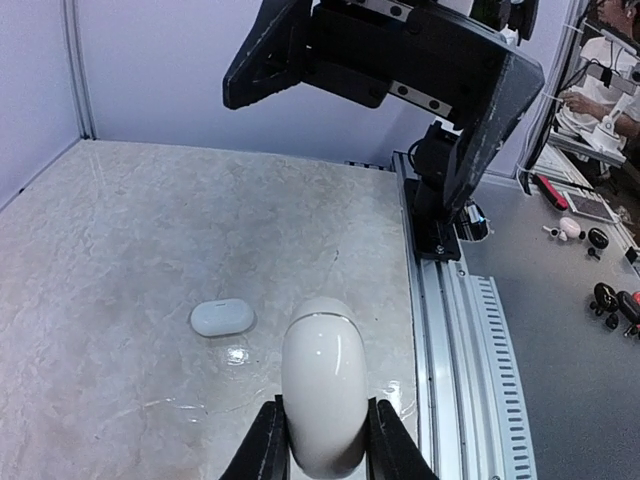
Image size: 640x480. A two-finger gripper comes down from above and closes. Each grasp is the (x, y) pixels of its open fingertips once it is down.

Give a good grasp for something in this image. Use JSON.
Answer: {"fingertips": [[187, 326], [258, 314]]}

